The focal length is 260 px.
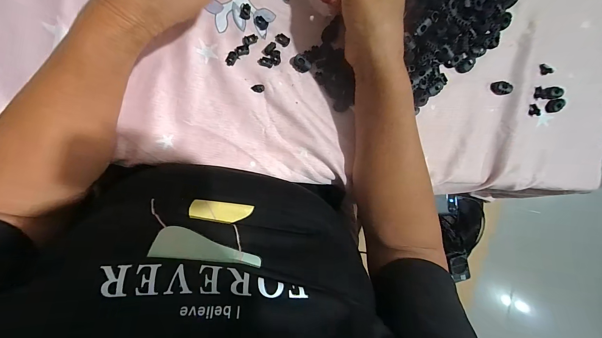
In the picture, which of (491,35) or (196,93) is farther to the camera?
(491,35)

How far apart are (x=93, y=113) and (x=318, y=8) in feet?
0.877

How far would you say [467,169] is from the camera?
35.0 cm

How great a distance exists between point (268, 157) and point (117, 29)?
178 mm

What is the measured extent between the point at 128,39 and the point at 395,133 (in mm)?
261

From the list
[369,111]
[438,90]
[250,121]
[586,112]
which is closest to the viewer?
[369,111]

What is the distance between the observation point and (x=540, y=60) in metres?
0.362

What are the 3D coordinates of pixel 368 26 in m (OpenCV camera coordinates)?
(0.061, -0.128, 0.232)

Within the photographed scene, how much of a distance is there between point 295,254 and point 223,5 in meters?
0.287

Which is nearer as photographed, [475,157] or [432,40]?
[432,40]

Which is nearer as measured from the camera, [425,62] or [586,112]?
[425,62]

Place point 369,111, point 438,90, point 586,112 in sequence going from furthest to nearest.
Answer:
point 586,112
point 438,90
point 369,111

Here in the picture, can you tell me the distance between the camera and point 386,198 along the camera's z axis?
290 millimetres

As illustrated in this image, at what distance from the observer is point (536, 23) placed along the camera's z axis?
1.183ft

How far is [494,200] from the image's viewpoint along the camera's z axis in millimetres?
615

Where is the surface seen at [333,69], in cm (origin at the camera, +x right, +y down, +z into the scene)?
(4.0, -12.3, 31.5)

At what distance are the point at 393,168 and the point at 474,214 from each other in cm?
45.8

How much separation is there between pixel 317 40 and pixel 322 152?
0.135 meters

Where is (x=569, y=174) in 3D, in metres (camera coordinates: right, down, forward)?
(0.401, 0.009, 0.384)

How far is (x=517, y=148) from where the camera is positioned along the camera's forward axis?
14.10 inches

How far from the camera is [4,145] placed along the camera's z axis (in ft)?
0.683

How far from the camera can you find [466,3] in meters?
0.309

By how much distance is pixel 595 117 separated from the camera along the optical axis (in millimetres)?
401
